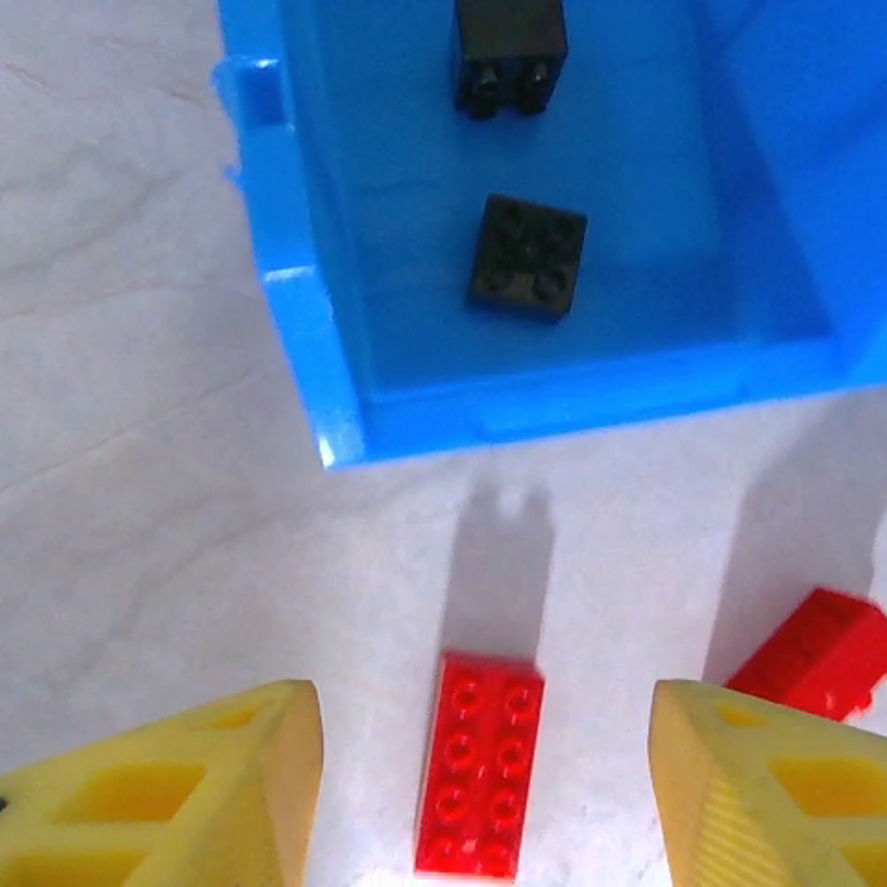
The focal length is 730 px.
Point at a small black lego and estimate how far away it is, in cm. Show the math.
Pixel: (529, 241)
Opposite edges: (517, 312), (538, 206)
Size in pixels = sqrt((538 - 517)**2 + (312 - 206)**2) = 108 px
Real size ~ 3.3 cm
Depth = focal length * real size / size in pixels = 730 * 3.3 / 108 = 22.3 cm
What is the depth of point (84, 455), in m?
0.227
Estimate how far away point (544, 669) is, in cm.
24.1
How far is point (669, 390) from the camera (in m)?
0.193
